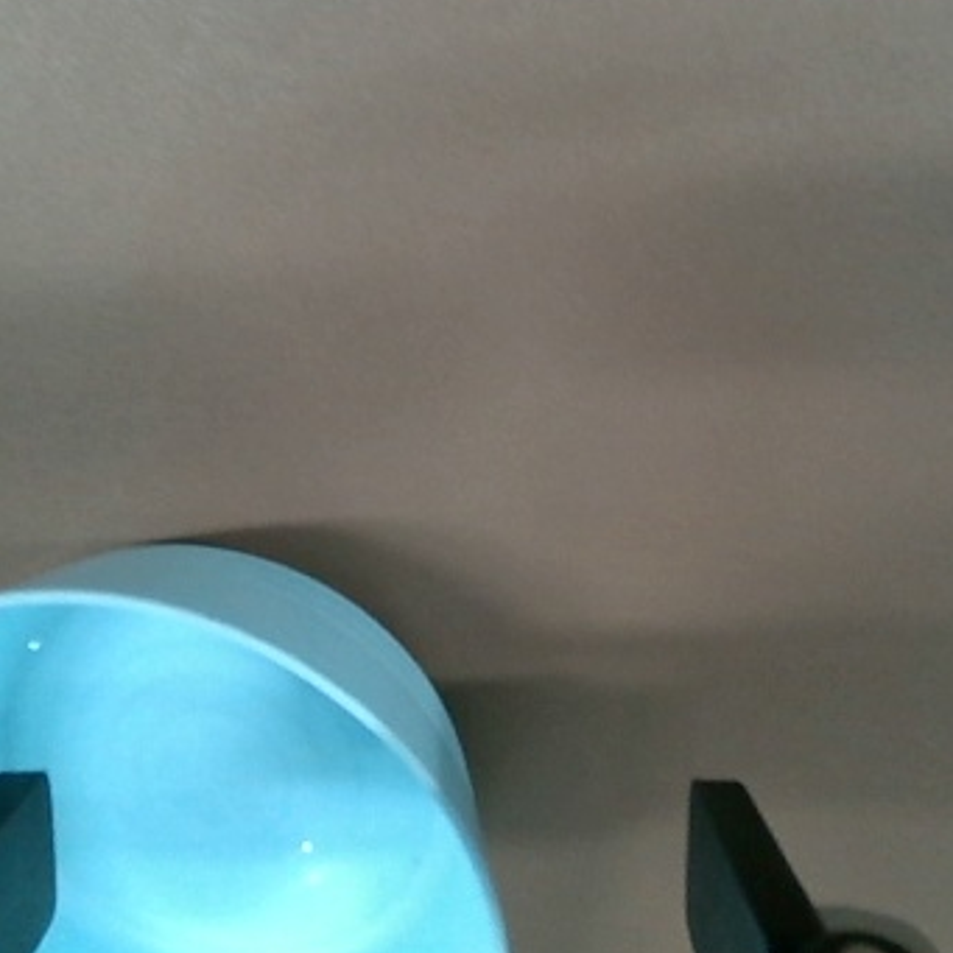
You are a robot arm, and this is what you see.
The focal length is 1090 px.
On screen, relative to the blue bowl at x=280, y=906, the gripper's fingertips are higher.
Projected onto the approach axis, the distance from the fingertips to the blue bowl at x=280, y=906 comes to 5 centimetres.
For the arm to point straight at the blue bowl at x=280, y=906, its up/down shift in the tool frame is 4 centimetres down.
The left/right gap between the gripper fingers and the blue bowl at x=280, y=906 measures 2 centimetres to the left.
